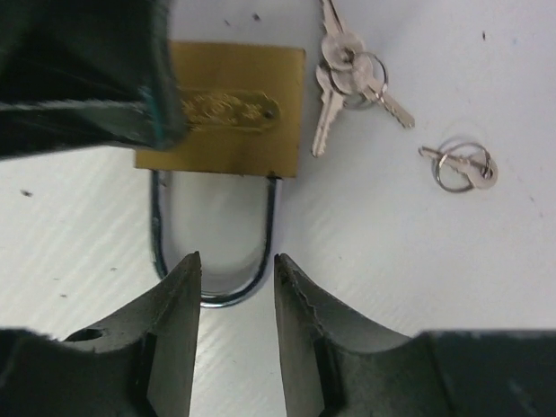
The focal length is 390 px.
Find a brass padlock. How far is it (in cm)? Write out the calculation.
Position in the image: (241, 80)
Edge pixels: (216, 172), (224, 43)
Size in pixels = sqrt((224 - 216)^2 + (172 - 43)^2) = 129 px
True size ≈ 4.9 cm
Distance = focal length * true size / size in pixels = 390 * 4.9 / 129 = 14.8 cm
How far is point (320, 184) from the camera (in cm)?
17.1
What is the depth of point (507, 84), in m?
0.164
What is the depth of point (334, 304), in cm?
9.5
